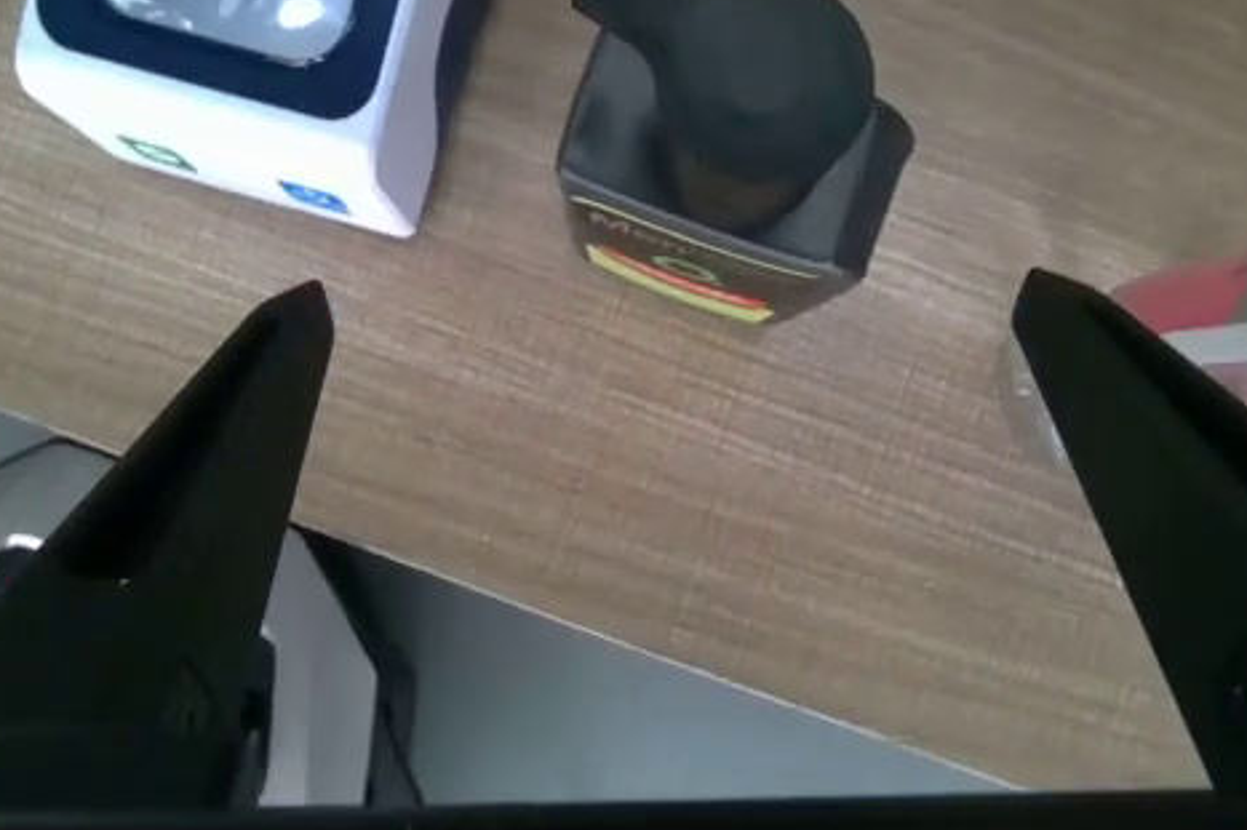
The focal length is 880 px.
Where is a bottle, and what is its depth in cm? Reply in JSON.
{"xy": [738, 142], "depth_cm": 12.6}
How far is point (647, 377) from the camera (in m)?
0.26
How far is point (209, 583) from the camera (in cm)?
8.5
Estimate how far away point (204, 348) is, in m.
0.26
